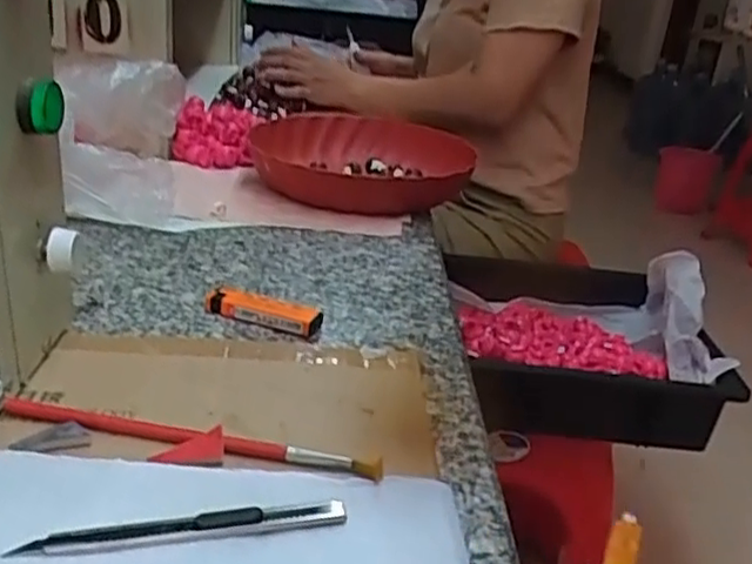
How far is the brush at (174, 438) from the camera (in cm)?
38.4
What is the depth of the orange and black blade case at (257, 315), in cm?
53.0
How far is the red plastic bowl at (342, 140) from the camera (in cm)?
81.8
